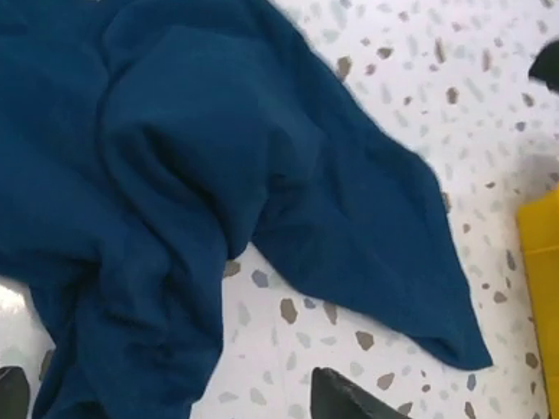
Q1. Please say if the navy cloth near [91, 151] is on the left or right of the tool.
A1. left

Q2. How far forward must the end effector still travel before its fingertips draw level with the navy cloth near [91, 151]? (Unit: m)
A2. 0.184 meters

